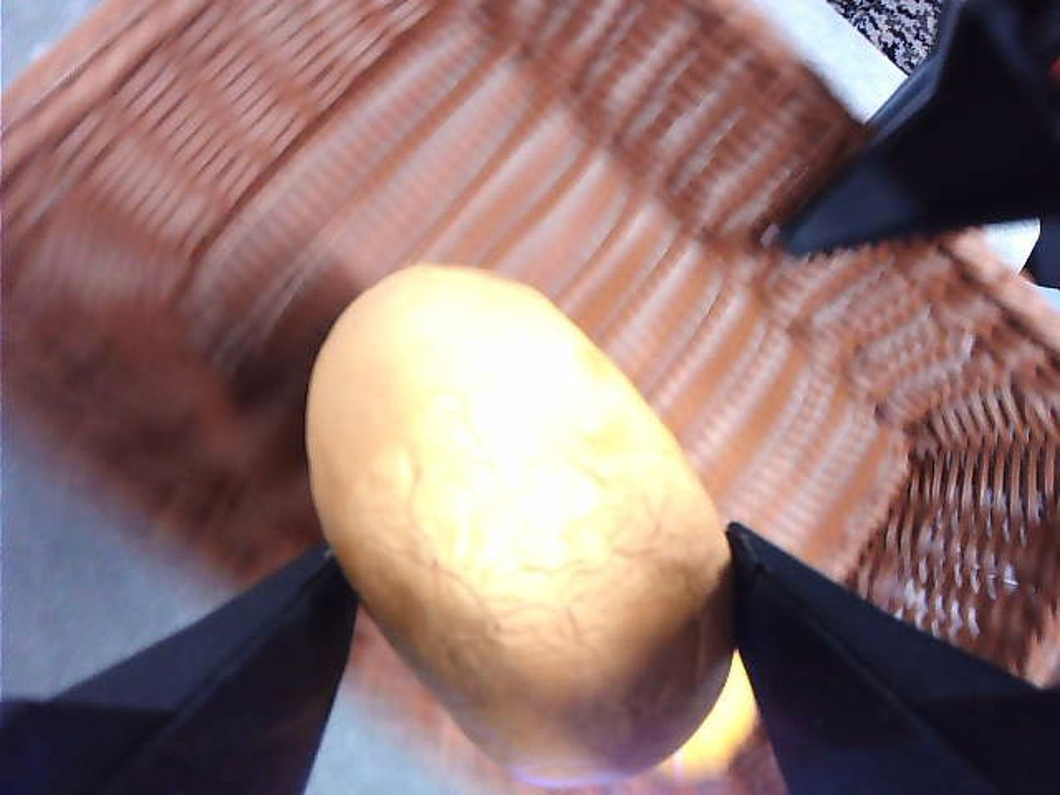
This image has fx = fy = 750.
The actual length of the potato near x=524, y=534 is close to 8 centimeters.
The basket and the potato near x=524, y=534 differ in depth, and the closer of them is the potato.
